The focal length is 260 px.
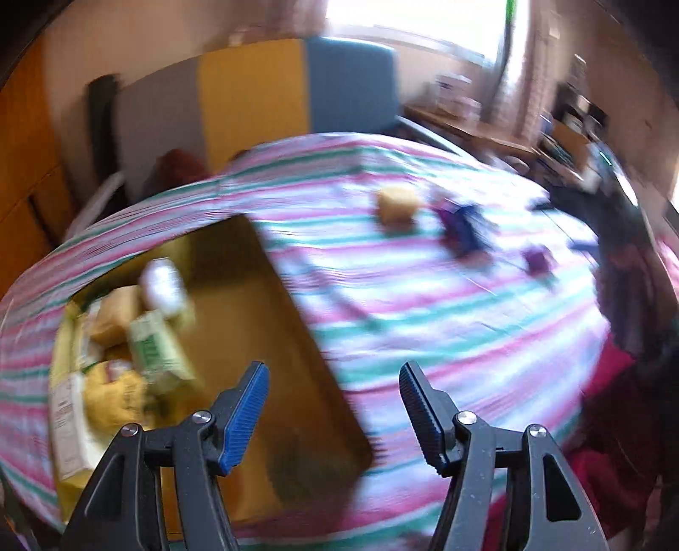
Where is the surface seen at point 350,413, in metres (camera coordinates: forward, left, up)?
(0.180, -0.013, -0.088)

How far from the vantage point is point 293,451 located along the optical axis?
0.564 ft

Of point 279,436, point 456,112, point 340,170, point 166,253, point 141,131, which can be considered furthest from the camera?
point 456,112

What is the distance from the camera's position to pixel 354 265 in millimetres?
301

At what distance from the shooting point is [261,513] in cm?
13.7

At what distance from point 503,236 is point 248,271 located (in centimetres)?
39.7

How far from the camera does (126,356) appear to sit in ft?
0.683

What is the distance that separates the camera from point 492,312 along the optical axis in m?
0.262

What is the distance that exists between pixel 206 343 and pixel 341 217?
248mm

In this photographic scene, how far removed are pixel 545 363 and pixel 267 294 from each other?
1.046ft

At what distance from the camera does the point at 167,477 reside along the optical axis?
143 millimetres

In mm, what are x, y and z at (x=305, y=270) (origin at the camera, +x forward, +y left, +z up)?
(288, 32, 28)

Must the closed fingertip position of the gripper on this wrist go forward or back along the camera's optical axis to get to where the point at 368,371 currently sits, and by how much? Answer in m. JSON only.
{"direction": "forward", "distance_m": 0.083}

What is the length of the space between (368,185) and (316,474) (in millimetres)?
431

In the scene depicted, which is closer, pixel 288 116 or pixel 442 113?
pixel 288 116

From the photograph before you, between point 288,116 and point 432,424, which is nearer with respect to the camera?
point 432,424

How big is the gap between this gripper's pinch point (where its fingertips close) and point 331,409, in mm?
82

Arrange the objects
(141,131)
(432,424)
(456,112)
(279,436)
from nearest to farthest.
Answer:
(432,424), (279,436), (141,131), (456,112)

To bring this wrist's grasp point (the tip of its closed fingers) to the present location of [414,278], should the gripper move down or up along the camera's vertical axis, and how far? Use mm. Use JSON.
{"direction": "up", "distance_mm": 55}

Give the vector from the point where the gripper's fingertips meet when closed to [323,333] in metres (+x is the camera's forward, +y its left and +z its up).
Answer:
(0.108, 0.009, 0.000)

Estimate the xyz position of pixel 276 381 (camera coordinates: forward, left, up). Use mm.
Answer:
(208, 49, -72)

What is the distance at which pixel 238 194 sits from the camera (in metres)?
0.407

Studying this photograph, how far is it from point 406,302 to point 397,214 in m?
0.148

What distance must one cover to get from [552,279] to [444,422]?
1.283 feet

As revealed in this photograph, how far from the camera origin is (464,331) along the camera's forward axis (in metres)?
0.244

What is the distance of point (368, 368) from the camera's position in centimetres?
21.5

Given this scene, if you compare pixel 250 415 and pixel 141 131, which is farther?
pixel 141 131
